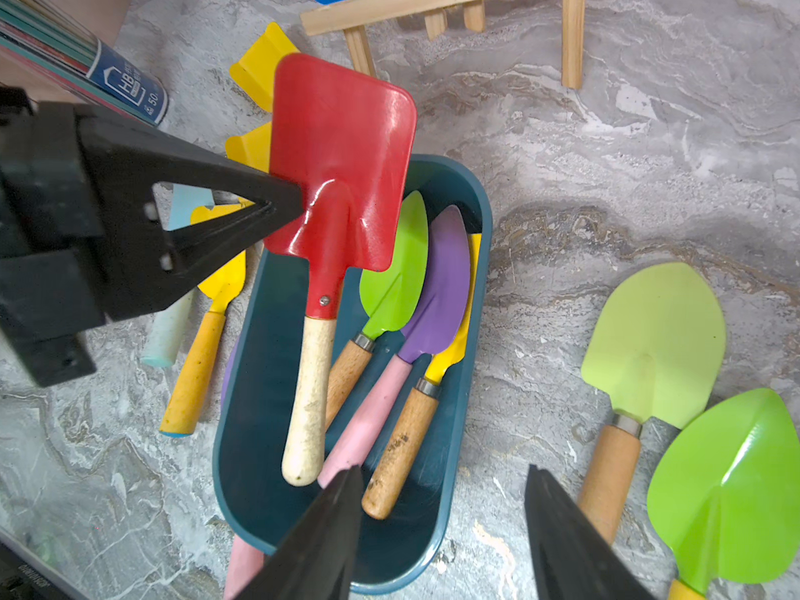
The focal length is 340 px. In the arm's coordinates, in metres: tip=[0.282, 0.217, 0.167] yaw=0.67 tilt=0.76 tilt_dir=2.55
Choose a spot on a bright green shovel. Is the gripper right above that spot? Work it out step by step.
Bright green shovel: pixel (656, 348)
Where the gripper would land: (509, 427)
Offset right in the picture ≈ 0.100 m
Offset up in the picture ≈ 0.050 m
Picture right, in the arm's axes = (cos(yaw), sin(yaw)) = (cos(0.67), sin(0.67)) = (0.784, 0.621)
Picture up, in the arm's axes = (-sin(yaw), cos(yaw)) = (-0.621, 0.784)
Move = offset right × picture right + offset up × picture up = 0.100 × (0.784, 0.621) + 0.050 × (-0.621, 0.784) = (0.047, 0.101) m
New position = tip + move = (0.282, 0.217) + (0.047, 0.101) = (0.329, 0.318) m
Length of the move = √(0.047² + 0.101²) = 0.111 m
Lined up (within 0.02 m)? 0.111 ≥ 0.02, so no
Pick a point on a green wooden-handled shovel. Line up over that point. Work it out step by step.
Green wooden-handled shovel: pixel (730, 488)
Where the gripper would land: (509, 427)
Offset right in the picture ≈ 0.127 m
Offset up in the picture ≈ -0.027 m
Picture right, in the arm's axes = (cos(yaw), sin(yaw)) = (cos(0.67), sin(0.67)) = (0.784, 0.621)
Picture up, in the arm's axes = (-sin(yaw), cos(yaw)) = (-0.621, 0.784)
Move = offset right × picture right + offset up × picture up = 0.127 × (0.784, 0.621) + (-0.027) × (-0.621, 0.784) = (0.116, 0.058) m
New position = tip + move = (0.282, 0.217) + (0.116, 0.058) = (0.398, 0.275) m
Length of the move = √(0.116² + 0.058²) = 0.130 m
Lined up to begin with (within 0.02 m)? 0.130 ≥ 0.02, so no
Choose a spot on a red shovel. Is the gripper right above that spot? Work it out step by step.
Red shovel: pixel (343, 117)
Where the gripper would land: (509, 427)
Offset right in the picture ≈ -0.060 m
Offset up in the picture ≈ 0.145 m
Picture right, in the arm's axes = (cos(yaw), sin(yaw)) = (cos(0.67), sin(0.67)) = (0.784, 0.621)
Picture up, in the arm's axes = (-sin(yaw), cos(yaw)) = (-0.621, 0.784)
Move = offset right × picture right + offset up × picture up = -0.060 × (0.784, 0.621) + 0.145 × (-0.621, 0.784) = (-0.137, 0.076) m
New position = tip + move = (0.282, 0.217) + (-0.137, 0.076) = (0.145, 0.293) m
Length of the move = √((-0.137)² + 0.076²) = 0.157 m
Lined up (within 0.02 m)? 0.157 ≥ 0.02, so no
